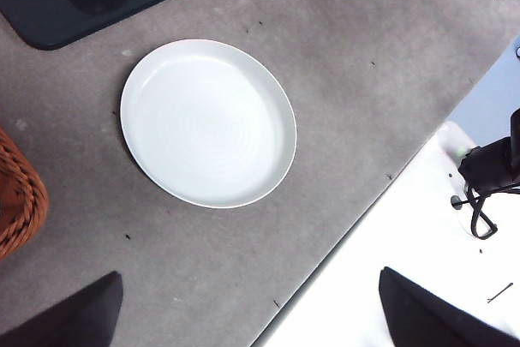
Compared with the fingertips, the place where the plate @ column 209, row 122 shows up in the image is higher.
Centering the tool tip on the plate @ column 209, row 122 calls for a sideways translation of 1.8 inches left.
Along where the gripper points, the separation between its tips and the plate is 12.1 inches.
